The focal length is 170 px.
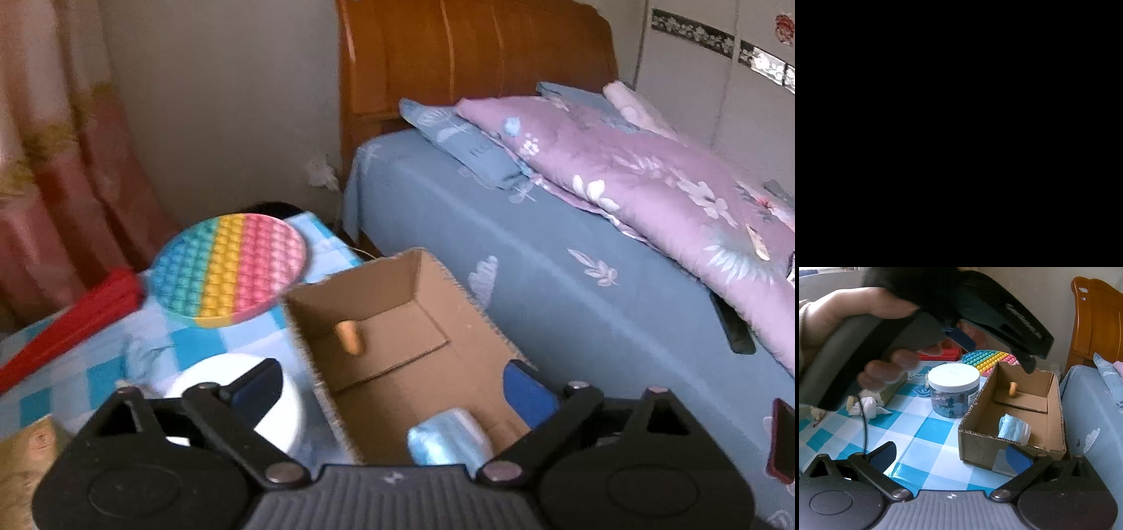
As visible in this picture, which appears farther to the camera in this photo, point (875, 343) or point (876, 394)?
point (876, 394)

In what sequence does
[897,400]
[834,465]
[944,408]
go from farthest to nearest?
[897,400]
[944,408]
[834,465]

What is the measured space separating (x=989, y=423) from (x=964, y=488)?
0.441 ft

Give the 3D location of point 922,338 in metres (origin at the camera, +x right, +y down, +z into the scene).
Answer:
(-0.029, -0.046, 0.122)

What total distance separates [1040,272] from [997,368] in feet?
3.323

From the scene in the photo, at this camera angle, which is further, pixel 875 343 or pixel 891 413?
pixel 891 413

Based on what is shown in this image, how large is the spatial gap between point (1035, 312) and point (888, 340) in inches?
46.78

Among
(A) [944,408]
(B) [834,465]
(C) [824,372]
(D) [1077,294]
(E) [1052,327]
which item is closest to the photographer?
(B) [834,465]

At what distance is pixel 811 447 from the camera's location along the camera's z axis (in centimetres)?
23.3

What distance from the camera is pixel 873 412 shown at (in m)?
0.301

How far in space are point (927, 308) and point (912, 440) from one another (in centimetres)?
22.4

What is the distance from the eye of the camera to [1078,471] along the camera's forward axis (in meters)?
0.072

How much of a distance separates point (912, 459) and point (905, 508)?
8.26 inches

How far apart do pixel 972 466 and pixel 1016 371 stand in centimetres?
23.1

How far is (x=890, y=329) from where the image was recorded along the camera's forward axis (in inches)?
3.91

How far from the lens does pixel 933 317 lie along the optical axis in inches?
4.42

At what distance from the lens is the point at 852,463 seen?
69mm

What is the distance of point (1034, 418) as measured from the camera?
0.312 metres

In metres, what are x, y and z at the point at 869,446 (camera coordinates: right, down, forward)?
(-0.157, 0.081, 0.255)

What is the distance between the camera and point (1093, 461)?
484 millimetres

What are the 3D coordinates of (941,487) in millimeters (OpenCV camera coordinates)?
(-25, 118, 202)

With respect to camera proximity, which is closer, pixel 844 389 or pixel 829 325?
pixel 829 325

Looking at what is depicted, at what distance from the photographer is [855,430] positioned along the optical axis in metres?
0.286
